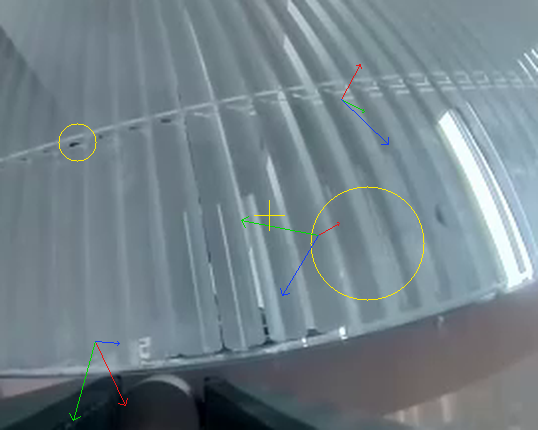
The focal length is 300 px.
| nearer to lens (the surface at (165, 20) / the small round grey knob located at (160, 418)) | the small round grey knob located at (160, 418) |
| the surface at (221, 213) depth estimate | 0.159 m |
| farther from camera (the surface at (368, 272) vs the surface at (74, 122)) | the surface at (74, 122) |
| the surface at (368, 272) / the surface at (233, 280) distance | 0.066 m |
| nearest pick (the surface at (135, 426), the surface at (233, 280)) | the surface at (135, 426) |
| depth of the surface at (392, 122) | 0.195 m |
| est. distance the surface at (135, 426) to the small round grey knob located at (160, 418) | 0.010 m |
